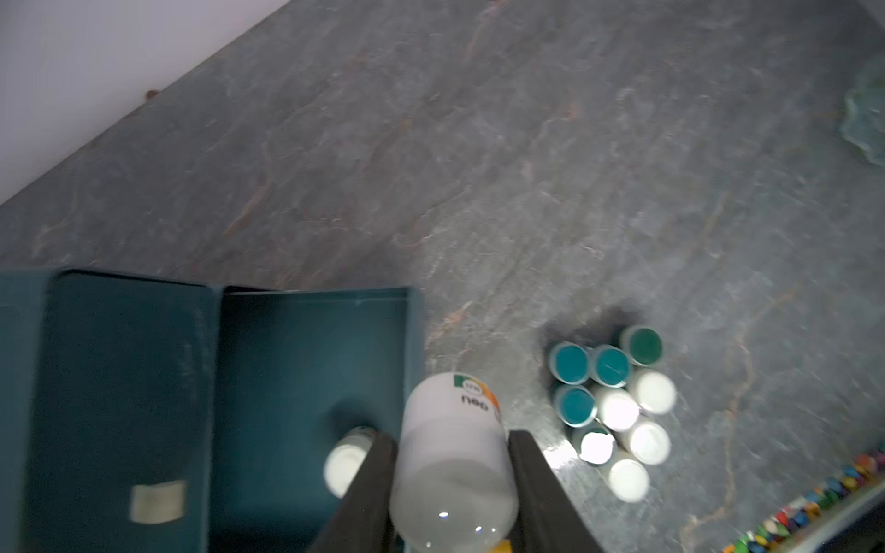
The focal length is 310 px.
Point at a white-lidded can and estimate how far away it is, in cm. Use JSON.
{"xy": [643, 440], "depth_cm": 26.5}
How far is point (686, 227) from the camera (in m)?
0.309
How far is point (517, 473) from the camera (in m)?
0.068
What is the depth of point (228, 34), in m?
0.376
